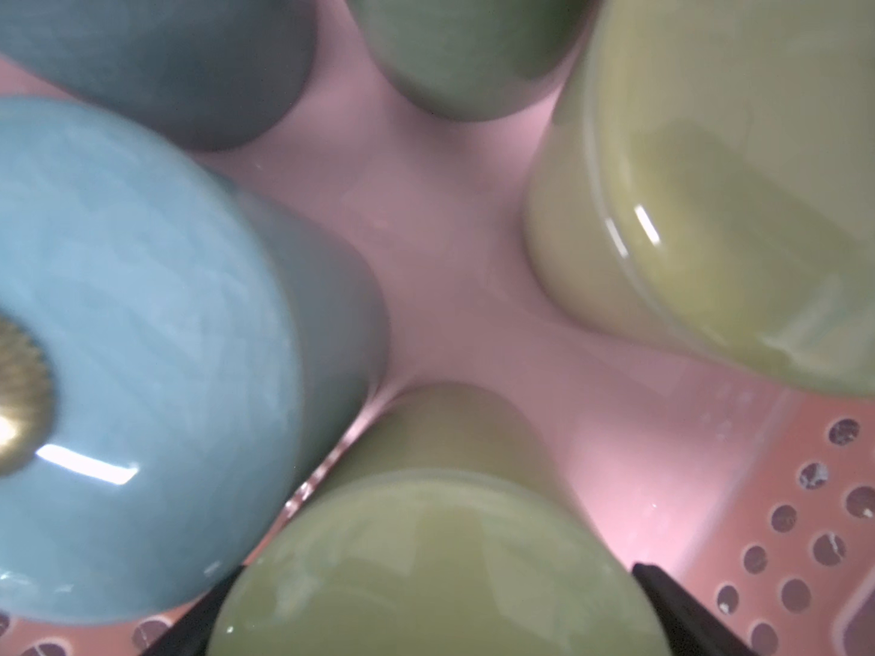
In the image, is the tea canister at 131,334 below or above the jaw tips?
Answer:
above
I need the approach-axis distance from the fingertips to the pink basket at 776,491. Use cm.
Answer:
3.8 cm
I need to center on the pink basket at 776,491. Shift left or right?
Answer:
right
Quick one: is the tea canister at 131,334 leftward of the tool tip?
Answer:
yes
